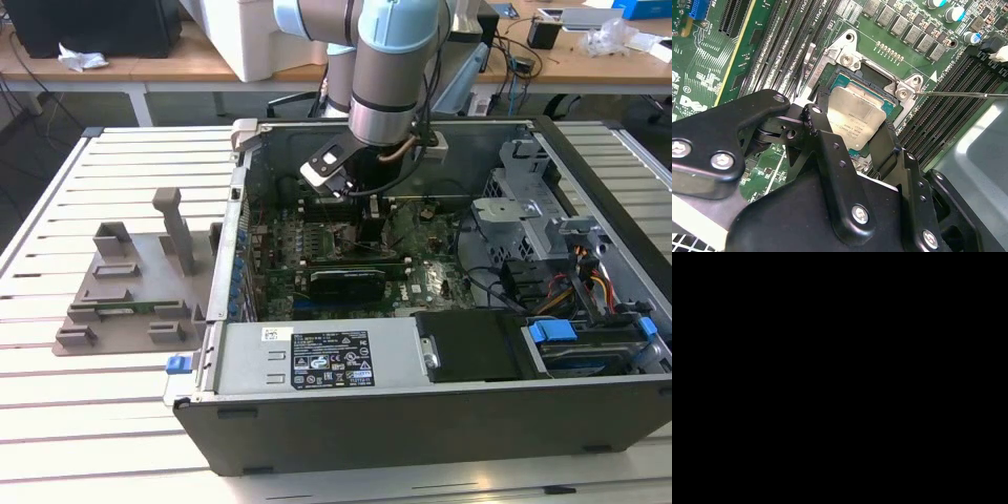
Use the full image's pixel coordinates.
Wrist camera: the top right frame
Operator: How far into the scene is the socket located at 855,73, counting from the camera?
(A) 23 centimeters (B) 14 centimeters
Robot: (B)
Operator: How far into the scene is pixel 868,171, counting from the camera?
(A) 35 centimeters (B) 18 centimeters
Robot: (B)
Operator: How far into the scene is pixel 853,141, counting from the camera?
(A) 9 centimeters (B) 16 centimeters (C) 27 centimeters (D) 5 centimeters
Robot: (B)
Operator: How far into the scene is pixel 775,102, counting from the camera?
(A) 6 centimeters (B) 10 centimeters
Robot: (B)
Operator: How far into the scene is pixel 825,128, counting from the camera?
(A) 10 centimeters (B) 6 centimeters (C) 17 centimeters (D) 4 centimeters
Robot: (A)
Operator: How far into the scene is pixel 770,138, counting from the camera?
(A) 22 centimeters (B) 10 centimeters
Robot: (B)
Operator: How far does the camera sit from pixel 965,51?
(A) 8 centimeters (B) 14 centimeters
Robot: (B)
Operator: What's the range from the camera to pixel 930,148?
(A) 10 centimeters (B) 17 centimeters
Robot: (B)
